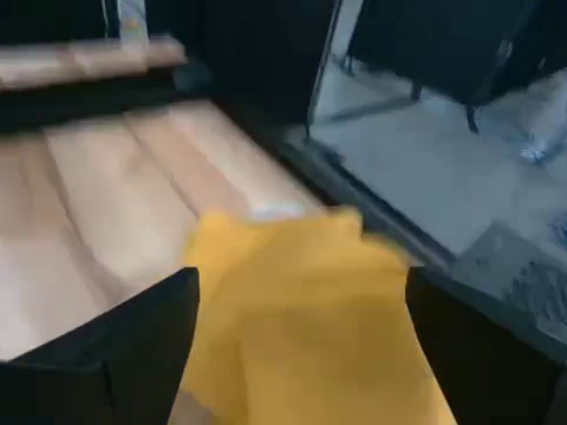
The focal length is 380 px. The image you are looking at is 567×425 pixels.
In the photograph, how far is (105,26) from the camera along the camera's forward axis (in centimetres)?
106.0

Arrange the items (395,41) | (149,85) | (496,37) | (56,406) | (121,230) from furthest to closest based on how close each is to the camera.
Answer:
(395,41)
(496,37)
(149,85)
(121,230)
(56,406)

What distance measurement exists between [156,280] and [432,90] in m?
2.603

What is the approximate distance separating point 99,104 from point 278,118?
1.404 m

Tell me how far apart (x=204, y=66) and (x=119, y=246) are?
0.861 ft

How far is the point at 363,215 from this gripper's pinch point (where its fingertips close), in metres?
0.202

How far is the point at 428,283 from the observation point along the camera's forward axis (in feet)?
0.314

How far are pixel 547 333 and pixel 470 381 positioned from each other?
2.0 centimetres

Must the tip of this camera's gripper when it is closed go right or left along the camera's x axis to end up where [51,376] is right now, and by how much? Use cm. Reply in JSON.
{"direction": "left", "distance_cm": 3.3}

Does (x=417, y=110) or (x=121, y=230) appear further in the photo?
(x=417, y=110)

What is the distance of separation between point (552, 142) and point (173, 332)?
8.715 ft

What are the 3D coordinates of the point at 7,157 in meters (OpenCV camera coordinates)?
(-0.222, -0.044, 0.295)

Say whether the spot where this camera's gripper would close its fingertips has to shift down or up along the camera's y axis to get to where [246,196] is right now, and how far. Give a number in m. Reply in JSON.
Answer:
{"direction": "up", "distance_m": 0.032}

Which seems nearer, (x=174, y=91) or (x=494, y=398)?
(x=494, y=398)

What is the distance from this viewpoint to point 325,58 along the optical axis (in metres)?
1.639

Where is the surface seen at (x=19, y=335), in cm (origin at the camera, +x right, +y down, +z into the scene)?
(-14.2, 6.6, 19.7)

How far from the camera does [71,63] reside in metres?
0.406

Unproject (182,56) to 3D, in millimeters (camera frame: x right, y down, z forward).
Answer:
(-119, -184, 444)

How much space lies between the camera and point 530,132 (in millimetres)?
2256

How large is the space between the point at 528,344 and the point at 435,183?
1.758m

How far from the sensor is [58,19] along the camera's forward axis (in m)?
0.964

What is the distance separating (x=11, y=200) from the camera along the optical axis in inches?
10.37

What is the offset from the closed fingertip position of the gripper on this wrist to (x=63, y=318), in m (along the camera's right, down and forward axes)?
(-0.130, 0.040, 0.099)

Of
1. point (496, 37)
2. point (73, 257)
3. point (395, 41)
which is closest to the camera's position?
point (73, 257)

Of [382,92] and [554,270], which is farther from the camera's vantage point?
[382,92]

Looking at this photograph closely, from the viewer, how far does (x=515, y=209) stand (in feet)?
5.452

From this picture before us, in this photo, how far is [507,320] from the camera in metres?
0.074
